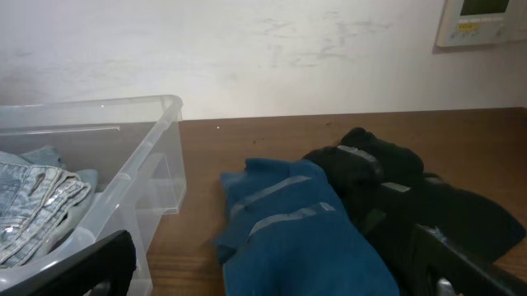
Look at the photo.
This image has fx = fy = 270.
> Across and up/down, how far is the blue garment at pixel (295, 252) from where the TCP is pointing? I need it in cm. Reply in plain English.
The end effector points straight at the blue garment at pixel (295, 252) after shifting 2.5 centimetres to the right and 8.3 centimetres down.
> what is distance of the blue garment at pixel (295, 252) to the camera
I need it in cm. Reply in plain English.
The camera's distance to the blue garment at pixel (295, 252) comes out to 19.9 centimetres.
